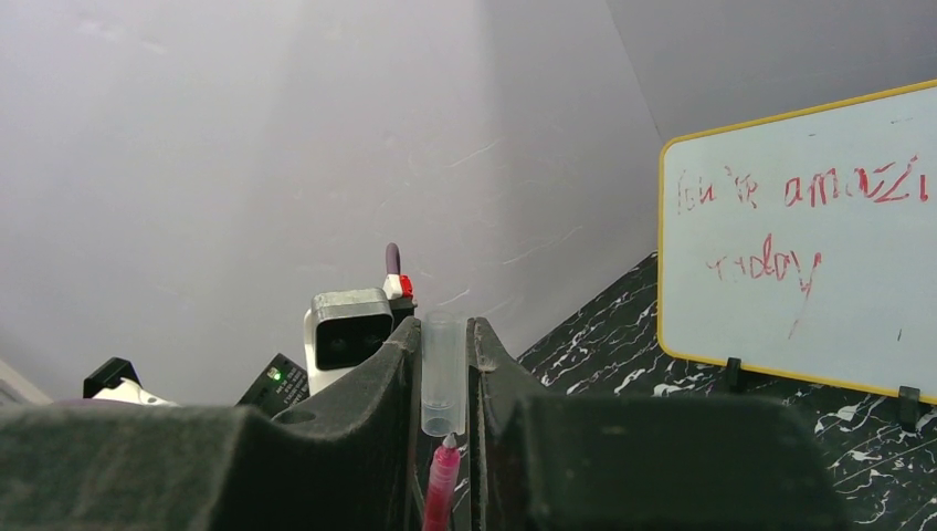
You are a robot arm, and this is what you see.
Query: Distance between end-effector fingertips and the pen cap?
Result: 2.4 cm
